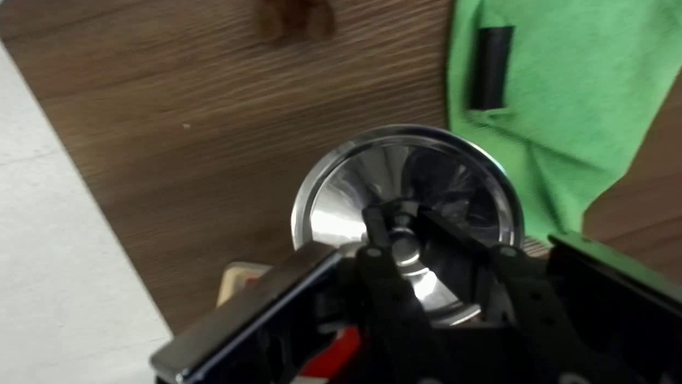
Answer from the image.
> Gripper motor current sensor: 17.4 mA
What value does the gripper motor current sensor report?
The gripper motor current sensor reports 17.4 mA.
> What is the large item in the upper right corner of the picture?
It is a piece of green cloth.
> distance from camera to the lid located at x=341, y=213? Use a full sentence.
Measured from the camera, the lid located at x=341, y=213 is 188mm away.
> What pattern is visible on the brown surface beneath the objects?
The brown surface displays a streaked wood-grain pattern.
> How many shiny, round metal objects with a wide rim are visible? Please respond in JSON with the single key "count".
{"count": 1}
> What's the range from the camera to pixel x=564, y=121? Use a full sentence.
As far as I can tell, pixel x=564, y=121 is 261mm from the camera.
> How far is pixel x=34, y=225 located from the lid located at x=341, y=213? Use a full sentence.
The straight-line distance between pixel x=34, y=225 and the lid located at x=341, y=213 is 1187mm.
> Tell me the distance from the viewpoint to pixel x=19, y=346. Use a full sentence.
Pixel x=19, y=346 is at a depth of 1201mm.
